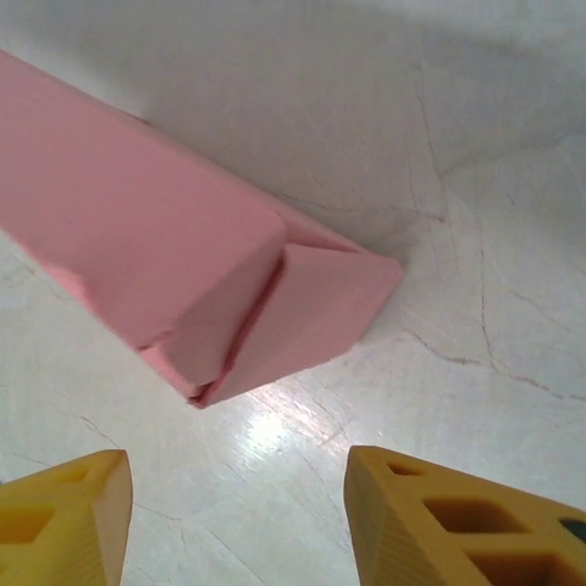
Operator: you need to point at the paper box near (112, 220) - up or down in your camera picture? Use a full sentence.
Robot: To point straight at the paper box near (112, 220), the robot's hand shifts in its camera picture up.
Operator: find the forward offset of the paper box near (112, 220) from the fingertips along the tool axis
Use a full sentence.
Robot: Depth-wise, along the approach, the paper box near (112, 220) lies in front of the fingers by 3.0 centimetres.
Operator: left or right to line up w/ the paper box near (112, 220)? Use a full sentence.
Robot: For alignment with the paper box near (112, 220), the direction of travel is left.
